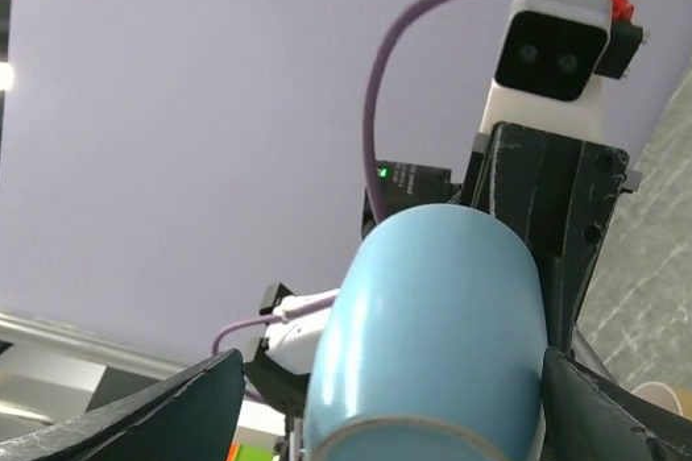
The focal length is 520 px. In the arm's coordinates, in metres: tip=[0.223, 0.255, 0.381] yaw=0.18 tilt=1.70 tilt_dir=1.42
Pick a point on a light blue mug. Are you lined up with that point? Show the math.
Light blue mug: at (422, 418)
Where the gripper would land if lowered straight down: right of the image
Gap right in the image ≈ 0.009 m (measured parallel to the ground, though from here the point appears left of the landing spot)
Gap up in the image ≈ -0.030 m
Image right, in the arm's axes = (cos(yaw), sin(yaw)) = (cos(0.18), sin(0.18)) = (0.984, 0.179)
Image up, in the arm's axes = (-sin(yaw), cos(yaw)) = (-0.179, 0.984)
Move = gap right * image right + gap up * image up = 0.009 * (0.984, 0.179) + (-0.030) * (-0.179, 0.984) = (0.014, -0.028) m
Goal = tip + move = (0.223, 0.255) + (0.014, -0.028) = (0.237, 0.227) m
Distance to move = sqrt(0.014^2 + (-0.028)^2) = 0.031 m
Lined up (within 0.02 m)? 0.031 >= 0.02, so no
